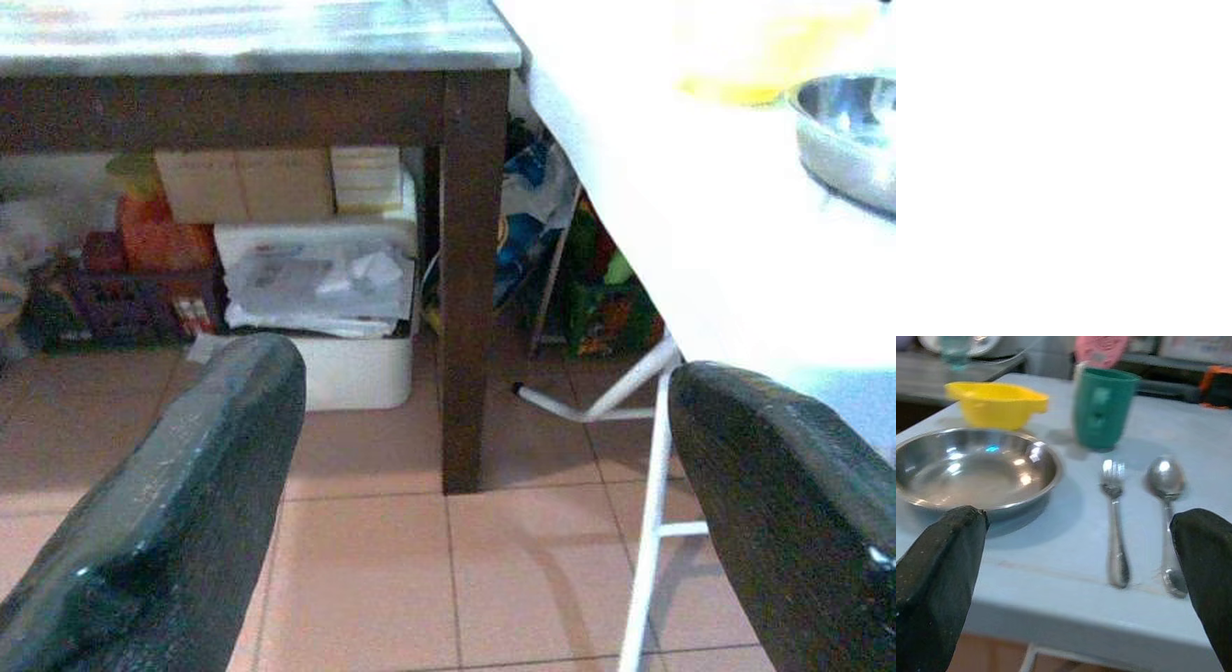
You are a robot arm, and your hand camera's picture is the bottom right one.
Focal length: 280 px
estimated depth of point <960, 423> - 0.419 meters
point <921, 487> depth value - 0.250 meters
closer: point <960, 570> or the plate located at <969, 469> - point <960, 570>
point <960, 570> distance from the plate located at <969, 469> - 0.234 meters
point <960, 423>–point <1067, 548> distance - 0.300 meters
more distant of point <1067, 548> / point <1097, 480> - point <1097, 480>
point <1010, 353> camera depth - 0.972 meters
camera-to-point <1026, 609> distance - 0.168 meters
